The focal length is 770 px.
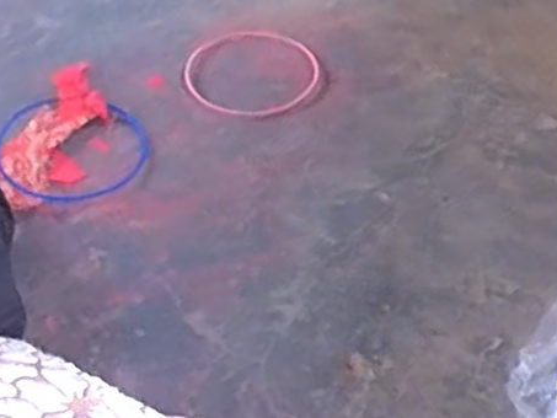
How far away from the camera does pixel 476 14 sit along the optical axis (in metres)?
1.589

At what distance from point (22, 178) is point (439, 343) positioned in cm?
70.1

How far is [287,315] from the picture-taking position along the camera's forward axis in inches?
42.31

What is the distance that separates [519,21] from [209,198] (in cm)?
79.6

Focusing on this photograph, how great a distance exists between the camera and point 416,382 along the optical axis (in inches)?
39.97

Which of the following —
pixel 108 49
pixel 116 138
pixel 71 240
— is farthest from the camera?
pixel 108 49

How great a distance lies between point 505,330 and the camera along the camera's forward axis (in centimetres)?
106.1

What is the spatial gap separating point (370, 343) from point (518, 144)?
1.560ft

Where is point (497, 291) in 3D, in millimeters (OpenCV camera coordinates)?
(316, 120, 1108)

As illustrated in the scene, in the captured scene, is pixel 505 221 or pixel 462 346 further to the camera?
pixel 505 221

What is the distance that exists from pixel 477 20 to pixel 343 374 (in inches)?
34.70

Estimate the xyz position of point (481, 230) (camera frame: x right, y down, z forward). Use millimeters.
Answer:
(314, 33, 1190)

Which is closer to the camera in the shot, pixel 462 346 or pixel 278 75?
pixel 462 346

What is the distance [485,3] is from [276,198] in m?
0.723

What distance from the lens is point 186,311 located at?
3.525 feet

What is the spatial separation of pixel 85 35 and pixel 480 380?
1012 mm

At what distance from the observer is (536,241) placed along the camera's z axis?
3.844 ft

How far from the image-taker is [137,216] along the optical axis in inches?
47.06

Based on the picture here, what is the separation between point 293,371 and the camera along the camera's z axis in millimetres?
1016

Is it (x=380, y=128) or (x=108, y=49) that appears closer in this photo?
(x=380, y=128)

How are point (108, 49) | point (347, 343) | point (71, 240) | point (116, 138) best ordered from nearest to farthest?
1. point (347, 343)
2. point (71, 240)
3. point (116, 138)
4. point (108, 49)

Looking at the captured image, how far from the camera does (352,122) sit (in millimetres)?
1349

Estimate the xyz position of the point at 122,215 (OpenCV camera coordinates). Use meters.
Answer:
(-0.244, 0.011, 1.196)
